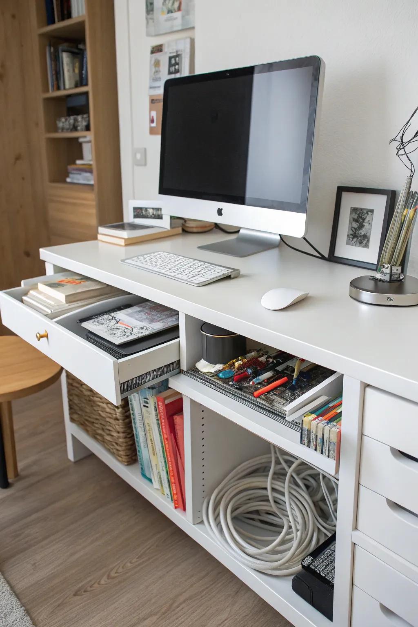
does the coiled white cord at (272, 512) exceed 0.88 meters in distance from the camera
yes
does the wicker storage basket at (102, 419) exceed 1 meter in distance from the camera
yes
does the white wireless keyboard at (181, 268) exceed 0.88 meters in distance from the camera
yes
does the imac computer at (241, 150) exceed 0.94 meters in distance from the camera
yes
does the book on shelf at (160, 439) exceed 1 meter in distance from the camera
yes
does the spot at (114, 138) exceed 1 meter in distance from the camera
yes
